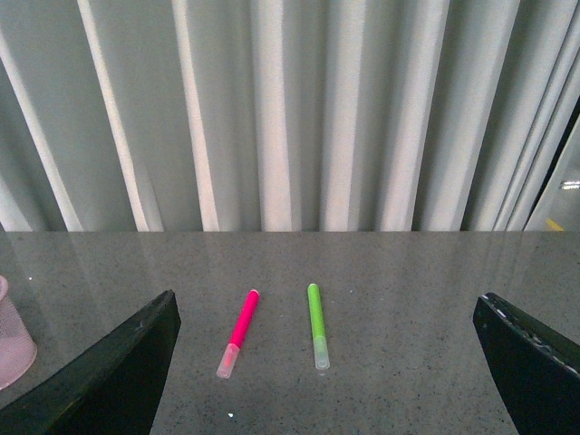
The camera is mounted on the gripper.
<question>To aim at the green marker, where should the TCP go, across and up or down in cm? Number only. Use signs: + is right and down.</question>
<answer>+2.6, +26.4</answer>
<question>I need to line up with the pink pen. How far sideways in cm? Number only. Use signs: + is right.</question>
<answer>-7.8</answer>
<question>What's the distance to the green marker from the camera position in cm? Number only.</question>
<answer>43.0</answer>
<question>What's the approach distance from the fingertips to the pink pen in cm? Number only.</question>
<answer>19.5</answer>
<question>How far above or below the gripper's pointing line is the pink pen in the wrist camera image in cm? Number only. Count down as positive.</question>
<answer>+26.6</answer>
